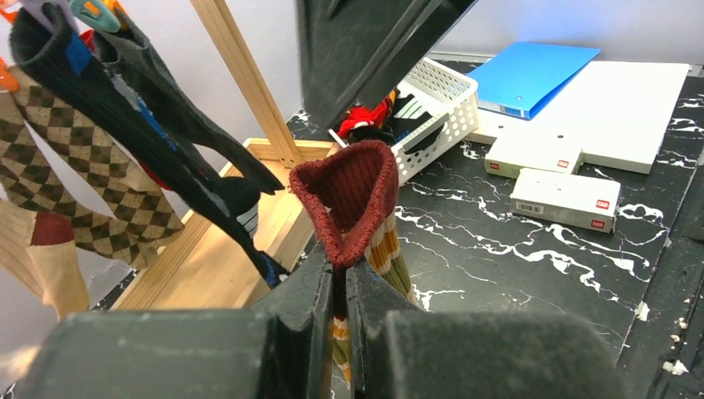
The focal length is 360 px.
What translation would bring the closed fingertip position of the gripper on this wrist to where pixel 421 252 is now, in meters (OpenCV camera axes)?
(0.107, 0.050, 0.344)

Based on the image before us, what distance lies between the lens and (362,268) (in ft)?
0.35

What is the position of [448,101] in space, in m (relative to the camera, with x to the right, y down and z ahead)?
(0.182, -0.178, 0.631)

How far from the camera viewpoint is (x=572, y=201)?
0.43m

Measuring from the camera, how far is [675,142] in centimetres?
46.8

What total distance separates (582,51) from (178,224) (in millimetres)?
751

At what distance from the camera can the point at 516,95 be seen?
58.4cm

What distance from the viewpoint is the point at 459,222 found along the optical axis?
0.50m

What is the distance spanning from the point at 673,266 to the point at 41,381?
521mm

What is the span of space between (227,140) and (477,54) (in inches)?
25.19

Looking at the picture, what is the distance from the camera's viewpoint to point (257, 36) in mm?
737

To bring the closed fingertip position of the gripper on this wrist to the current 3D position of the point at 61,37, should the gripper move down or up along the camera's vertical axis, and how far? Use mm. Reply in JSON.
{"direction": "up", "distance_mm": 101}

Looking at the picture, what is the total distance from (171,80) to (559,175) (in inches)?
18.00

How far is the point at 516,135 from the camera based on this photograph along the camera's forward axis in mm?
532

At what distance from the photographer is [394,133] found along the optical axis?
2.098 ft

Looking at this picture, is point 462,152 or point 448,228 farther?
point 462,152

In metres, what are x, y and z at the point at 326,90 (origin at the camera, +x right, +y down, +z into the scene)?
(-0.006, -0.038, 0.122)

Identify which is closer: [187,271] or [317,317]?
[317,317]

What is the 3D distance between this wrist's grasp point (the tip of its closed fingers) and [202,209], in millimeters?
172

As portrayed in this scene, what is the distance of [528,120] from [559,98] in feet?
0.23

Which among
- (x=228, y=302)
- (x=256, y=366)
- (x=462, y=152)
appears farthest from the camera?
(x=462, y=152)

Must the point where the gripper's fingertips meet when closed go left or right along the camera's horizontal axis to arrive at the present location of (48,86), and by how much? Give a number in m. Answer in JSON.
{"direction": "left", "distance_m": 0.141}

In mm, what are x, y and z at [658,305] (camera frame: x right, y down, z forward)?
(321, 105, 363)

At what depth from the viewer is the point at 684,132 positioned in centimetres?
47.4

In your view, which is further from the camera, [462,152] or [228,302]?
[462,152]

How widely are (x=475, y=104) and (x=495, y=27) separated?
0.31 metres

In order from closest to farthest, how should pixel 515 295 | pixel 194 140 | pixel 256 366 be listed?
pixel 256 366 → pixel 194 140 → pixel 515 295
